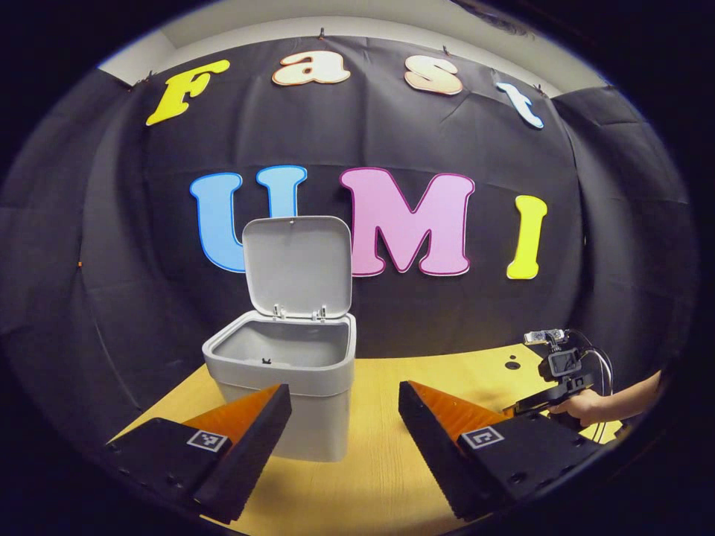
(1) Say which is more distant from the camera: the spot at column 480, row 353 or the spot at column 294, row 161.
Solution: Looks like the spot at column 480, row 353.
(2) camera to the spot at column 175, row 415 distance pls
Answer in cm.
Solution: The spot at column 175, row 415 sits about 33.7 cm away.
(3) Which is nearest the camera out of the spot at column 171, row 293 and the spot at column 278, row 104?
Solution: Looks like the spot at column 278, row 104.
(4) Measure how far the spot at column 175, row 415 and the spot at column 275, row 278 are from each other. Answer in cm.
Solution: Straight line: 48.9 cm.
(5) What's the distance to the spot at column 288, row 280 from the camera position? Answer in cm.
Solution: The camera is 41.6 cm from the spot at column 288, row 280.
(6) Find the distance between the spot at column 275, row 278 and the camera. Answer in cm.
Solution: Estimated at 41.3 cm.
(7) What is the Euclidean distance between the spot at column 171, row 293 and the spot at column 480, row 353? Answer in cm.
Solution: Approximately 109.3 cm.
